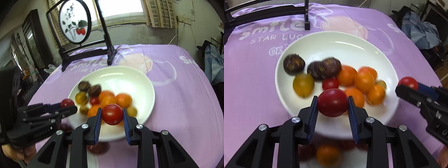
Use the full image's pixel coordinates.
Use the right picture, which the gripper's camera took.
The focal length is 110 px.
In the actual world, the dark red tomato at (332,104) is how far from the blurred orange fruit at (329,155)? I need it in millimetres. 84 mm
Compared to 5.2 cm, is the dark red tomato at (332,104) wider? no
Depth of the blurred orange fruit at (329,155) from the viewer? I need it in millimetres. 118 mm
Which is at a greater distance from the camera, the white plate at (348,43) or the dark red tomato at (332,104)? the white plate
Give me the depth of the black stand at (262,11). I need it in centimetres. 29.9 cm
